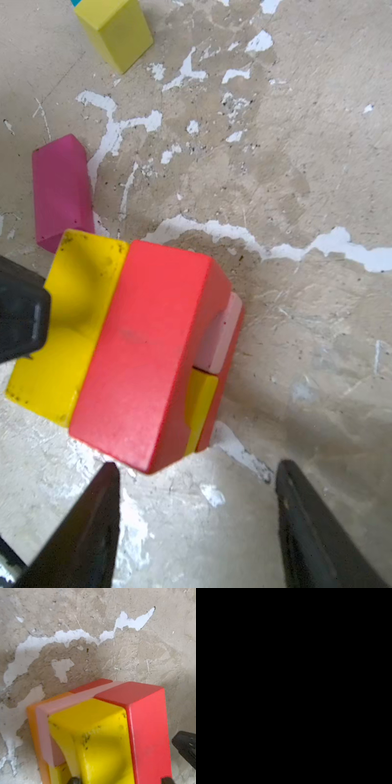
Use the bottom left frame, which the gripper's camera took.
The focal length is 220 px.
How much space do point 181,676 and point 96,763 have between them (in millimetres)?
172

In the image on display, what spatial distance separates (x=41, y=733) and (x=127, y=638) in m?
0.100

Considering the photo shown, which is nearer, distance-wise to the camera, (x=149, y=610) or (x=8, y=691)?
(x=8, y=691)

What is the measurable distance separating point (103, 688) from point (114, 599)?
7.2 centimetres

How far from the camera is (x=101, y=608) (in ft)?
0.534

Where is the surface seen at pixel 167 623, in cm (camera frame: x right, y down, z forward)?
(7.2, -6.0, 21.4)

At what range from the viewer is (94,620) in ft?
0.527

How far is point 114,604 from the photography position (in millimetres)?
170

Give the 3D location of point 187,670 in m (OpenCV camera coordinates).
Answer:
(0.105, -0.017, 0.244)

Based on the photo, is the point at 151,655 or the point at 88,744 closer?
the point at 88,744

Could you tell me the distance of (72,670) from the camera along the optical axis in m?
0.155

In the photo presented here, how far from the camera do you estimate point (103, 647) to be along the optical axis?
16.8 cm

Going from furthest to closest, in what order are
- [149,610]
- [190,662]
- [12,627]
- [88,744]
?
1. [190,662]
2. [149,610]
3. [12,627]
4. [88,744]

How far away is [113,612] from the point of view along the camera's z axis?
0.170 metres

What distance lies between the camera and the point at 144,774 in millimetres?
119

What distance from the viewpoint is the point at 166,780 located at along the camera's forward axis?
0.090m

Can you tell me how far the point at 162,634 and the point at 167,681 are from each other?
46 millimetres

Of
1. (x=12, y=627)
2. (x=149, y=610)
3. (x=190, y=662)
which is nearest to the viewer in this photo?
(x=12, y=627)

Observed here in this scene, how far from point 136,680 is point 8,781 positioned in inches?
4.60

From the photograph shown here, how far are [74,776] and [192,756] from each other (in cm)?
10.8

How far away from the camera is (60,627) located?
146 millimetres

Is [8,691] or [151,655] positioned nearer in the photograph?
[8,691]

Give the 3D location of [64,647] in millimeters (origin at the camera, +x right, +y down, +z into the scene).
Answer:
(-22, -24, 149)
